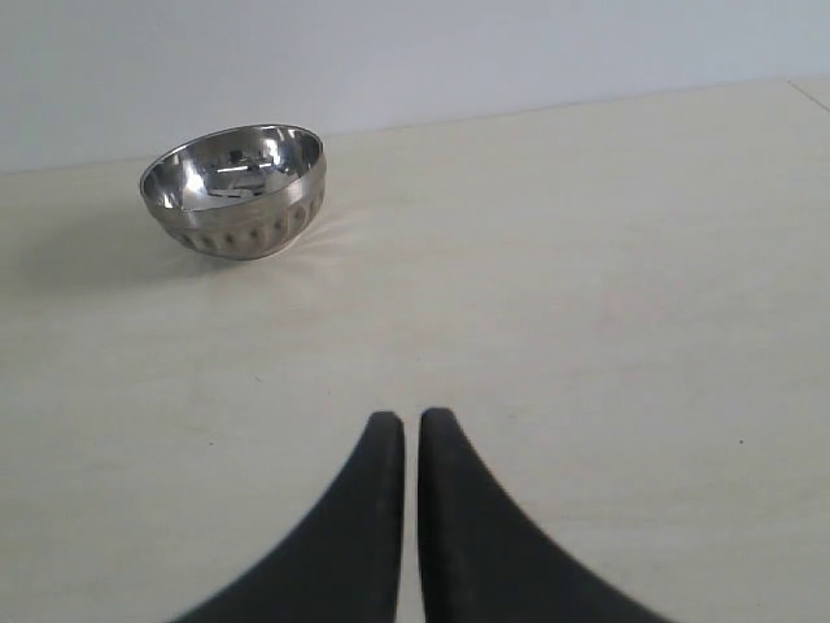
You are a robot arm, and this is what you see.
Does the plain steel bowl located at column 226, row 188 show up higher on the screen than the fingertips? Yes
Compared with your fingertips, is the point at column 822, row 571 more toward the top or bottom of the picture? Bottom
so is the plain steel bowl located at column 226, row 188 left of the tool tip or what Yes
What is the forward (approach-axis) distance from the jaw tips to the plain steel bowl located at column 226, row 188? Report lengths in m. 0.403 meters
